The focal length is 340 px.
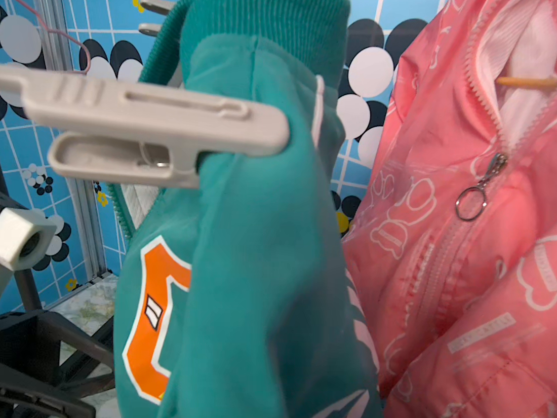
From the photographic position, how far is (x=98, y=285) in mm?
789

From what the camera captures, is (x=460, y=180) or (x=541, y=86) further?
(x=460, y=180)

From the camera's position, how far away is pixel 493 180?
0.222 m

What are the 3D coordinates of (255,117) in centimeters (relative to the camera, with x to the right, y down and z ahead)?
(-0.6, -2.0, 8.4)

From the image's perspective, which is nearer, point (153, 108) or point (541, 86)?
point (153, 108)

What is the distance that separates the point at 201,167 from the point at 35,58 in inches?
32.78

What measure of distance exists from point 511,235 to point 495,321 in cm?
4.9

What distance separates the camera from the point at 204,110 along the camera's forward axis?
82mm

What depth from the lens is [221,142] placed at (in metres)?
0.078

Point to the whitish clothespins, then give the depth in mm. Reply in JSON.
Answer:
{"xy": [108, 116], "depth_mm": 72}

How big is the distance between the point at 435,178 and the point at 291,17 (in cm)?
17.8

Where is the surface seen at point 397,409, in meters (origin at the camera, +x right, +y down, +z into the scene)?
(0.087, 0.142, 0.261)

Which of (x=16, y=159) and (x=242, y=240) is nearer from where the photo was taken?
(x=242, y=240)

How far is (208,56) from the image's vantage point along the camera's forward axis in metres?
0.104

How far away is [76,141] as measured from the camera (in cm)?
7.7

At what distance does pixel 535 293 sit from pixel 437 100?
0.144 m

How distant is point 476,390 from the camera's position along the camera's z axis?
197mm

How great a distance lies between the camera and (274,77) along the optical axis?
10.0 centimetres
